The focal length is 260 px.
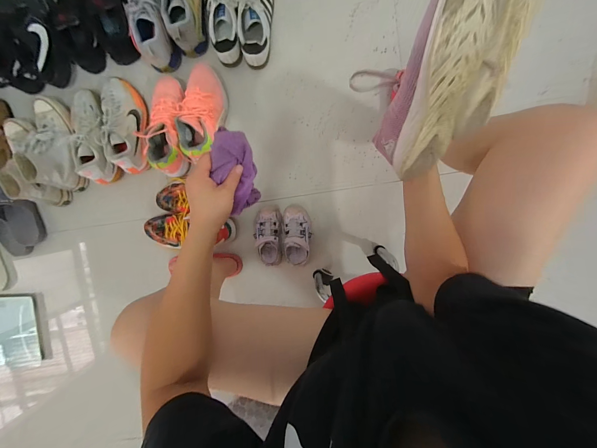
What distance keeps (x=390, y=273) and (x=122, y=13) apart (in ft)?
3.523

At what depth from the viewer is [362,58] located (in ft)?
2.691

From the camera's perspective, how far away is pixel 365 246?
0.886 metres

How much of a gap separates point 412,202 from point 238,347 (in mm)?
390

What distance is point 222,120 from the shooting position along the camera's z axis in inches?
32.93

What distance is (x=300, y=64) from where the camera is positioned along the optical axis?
2.730ft

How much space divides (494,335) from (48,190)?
1.232m

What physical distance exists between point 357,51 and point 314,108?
8.97 inches

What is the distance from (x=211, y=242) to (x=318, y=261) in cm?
54.8

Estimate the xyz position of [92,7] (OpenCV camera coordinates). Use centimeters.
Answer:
(-62.5, -65.6, 77.4)

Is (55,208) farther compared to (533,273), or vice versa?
(55,208)

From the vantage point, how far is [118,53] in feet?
2.780

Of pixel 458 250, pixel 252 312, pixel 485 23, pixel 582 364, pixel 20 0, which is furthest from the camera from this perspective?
pixel 20 0

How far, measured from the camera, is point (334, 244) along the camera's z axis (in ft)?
2.907

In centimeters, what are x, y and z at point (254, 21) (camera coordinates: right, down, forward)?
(-13.3, -61.9, 77.8)

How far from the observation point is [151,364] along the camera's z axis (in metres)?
0.354

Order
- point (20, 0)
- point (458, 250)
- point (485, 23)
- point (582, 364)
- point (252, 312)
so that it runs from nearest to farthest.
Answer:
1. point (582, 364)
2. point (485, 23)
3. point (458, 250)
4. point (252, 312)
5. point (20, 0)

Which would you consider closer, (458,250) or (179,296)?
(179,296)

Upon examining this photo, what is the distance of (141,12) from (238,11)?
0.281 m

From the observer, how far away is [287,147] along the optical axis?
33.82 inches

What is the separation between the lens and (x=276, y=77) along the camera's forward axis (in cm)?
84.3

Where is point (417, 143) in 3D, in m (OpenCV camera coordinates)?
(0.159, -0.108, 0.343)

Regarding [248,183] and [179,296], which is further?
[248,183]
